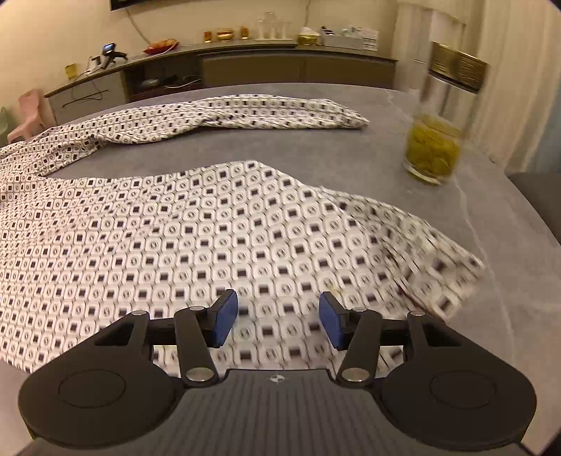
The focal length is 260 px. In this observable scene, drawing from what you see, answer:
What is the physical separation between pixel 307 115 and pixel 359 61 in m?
1.550

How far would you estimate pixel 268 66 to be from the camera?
4.729 ft

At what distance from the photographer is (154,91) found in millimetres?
1486

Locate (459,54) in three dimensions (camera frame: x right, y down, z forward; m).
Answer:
(0.174, -0.171, 0.170)

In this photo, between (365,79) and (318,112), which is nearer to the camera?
(318,112)

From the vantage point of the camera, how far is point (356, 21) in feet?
5.021

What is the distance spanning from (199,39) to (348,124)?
182.8 centimetres

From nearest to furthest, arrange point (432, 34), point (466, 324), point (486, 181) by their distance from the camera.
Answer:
1. point (466, 324)
2. point (486, 181)
3. point (432, 34)

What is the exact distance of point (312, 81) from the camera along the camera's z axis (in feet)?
5.081

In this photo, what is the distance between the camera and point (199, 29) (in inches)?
57.06

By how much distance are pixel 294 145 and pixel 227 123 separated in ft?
0.339

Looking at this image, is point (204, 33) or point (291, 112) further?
point (204, 33)

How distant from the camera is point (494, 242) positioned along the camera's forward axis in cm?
22.1

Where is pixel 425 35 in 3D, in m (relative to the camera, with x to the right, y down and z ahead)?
(1.017, -1.374, 1.270)

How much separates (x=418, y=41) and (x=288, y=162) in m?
1.902

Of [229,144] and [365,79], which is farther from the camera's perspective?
[365,79]

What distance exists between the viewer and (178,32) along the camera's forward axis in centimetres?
142.3

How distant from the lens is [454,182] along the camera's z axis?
0.956 feet

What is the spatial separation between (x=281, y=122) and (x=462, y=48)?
2037mm

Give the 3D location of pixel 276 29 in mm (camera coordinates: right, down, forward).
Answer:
(-29, -1377, 1437)

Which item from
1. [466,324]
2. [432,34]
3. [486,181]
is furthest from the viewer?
[432,34]

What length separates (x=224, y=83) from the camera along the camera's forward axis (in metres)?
1.475

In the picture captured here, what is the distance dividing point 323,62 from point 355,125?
56.93 inches
